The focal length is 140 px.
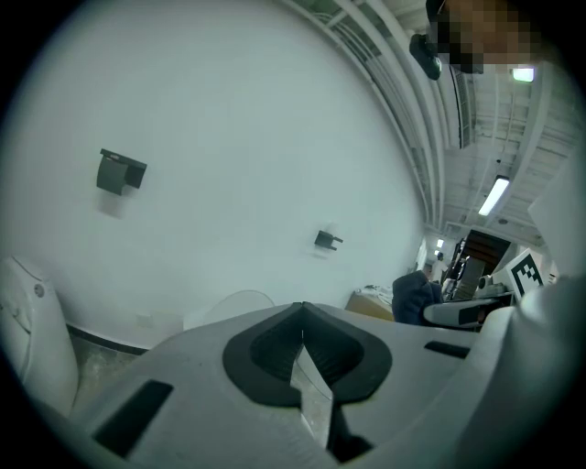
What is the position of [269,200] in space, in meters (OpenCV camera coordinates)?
(-0.143, -0.173, 0.685)

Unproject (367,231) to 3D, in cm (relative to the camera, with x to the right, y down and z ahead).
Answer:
(69.3, -2.8, 129.3)

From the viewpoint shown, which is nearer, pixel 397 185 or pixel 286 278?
pixel 286 278

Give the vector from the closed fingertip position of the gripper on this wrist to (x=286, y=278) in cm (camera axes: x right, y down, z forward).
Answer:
(-8.3, 23.2, 76.2)

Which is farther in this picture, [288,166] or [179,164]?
[288,166]

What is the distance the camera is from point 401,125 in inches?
44.19

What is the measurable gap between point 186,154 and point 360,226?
1.306 metres

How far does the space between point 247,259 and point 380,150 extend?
4.936ft

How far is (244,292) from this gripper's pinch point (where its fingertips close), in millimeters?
369

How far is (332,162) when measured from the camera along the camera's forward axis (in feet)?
2.773

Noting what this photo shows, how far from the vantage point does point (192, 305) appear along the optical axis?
22.58 inches

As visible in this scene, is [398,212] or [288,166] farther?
[398,212]

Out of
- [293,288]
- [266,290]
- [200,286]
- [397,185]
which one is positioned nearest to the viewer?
[200,286]

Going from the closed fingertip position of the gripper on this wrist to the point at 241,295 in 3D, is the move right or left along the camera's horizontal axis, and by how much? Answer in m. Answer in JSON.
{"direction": "left", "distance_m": 0.185}

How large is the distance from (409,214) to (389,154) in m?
1.364

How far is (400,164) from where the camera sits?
144.9cm

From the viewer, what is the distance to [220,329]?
2.53 inches

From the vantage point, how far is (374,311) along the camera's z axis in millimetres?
1217

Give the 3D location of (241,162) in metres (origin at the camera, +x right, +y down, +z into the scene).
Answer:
(-0.255, -0.323, 0.560)

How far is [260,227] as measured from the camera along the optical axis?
69.5cm

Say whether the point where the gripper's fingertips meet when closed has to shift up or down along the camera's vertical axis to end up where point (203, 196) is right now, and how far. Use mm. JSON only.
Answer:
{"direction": "up", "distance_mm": 213}

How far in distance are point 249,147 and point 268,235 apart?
44.7cm

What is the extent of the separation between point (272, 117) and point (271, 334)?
0.816 meters

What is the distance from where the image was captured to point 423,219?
114.96 inches

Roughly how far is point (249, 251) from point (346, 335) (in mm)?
690

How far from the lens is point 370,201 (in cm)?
120.3

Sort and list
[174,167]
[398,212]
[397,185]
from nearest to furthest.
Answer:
[174,167] < [397,185] < [398,212]
